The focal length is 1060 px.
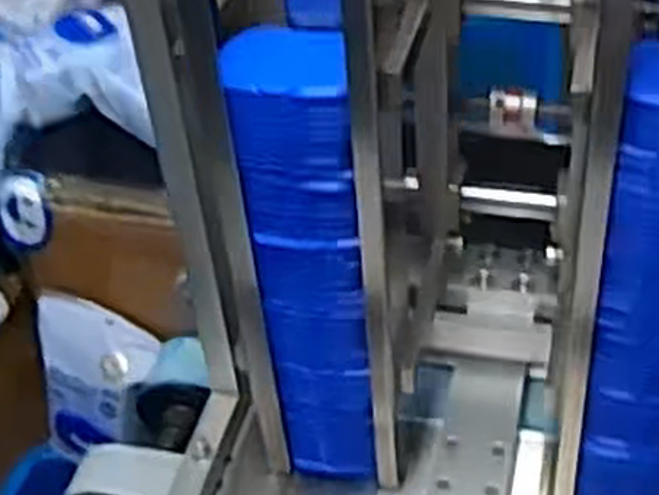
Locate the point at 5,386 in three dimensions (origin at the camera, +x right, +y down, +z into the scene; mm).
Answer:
(-372, 160, 1277)

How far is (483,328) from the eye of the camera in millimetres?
759

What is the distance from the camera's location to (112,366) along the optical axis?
47.82 inches

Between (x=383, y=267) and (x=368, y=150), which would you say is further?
(x=383, y=267)

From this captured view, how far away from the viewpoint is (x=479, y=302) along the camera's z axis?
78.9cm

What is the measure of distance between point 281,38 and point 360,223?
0.355ft

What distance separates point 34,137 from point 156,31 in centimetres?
70.5

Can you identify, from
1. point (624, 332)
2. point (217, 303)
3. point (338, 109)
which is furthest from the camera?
point (217, 303)

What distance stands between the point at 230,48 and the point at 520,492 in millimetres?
410

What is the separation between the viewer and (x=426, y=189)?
2.372 ft

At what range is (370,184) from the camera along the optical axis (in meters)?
0.559

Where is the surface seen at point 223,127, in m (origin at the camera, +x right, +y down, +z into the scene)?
(-0.055, -0.063, 0.562)

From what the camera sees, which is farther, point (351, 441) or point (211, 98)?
point (351, 441)

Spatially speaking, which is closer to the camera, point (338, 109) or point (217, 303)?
point (338, 109)

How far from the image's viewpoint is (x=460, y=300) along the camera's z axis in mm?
792

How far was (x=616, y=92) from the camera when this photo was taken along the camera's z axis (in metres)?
0.483

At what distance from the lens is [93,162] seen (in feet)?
4.217

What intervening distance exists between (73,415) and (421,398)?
1.838 ft

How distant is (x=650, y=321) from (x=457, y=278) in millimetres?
227

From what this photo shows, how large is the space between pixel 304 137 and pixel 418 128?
15.9 centimetres

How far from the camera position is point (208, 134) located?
578 millimetres

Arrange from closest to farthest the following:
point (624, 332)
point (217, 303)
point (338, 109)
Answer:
point (338, 109)
point (624, 332)
point (217, 303)

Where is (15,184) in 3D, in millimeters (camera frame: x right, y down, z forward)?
(-335, -69, 1182)
